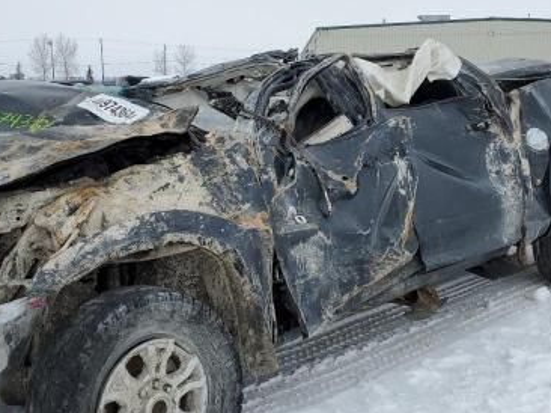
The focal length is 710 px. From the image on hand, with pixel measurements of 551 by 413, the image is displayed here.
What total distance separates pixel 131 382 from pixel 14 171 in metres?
0.93

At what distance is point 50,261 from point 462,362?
8.10 feet

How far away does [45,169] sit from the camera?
278 cm

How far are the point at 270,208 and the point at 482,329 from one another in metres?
2.02

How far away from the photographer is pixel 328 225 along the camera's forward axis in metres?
3.43

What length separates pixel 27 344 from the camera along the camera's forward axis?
258 cm

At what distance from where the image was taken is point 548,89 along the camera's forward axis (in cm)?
527

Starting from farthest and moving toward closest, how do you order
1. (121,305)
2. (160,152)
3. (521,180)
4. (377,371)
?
(521,180) > (377,371) > (160,152) > (121,305)

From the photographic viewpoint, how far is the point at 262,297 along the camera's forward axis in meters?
3.13

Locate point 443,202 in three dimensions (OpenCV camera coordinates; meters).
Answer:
(0.93, -0.02, 4.08)

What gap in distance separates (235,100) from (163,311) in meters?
1.73

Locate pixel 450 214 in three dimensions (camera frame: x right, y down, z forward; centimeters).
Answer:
(98, 5, 413)

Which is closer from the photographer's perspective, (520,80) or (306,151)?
(306,151)

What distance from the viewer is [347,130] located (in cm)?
377

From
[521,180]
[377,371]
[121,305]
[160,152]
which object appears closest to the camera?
[121,305]

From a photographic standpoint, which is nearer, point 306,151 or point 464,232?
point 306,151

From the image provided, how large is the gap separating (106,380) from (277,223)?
1.07 metres

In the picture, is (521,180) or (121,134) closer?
(121,134)

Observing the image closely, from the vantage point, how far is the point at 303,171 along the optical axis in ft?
11.2

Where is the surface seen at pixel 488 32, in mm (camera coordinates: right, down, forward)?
(11271, -9249, 39601)

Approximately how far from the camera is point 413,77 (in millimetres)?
4342

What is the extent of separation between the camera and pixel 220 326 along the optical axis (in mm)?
2969

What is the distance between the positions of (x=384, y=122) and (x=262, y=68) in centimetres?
72
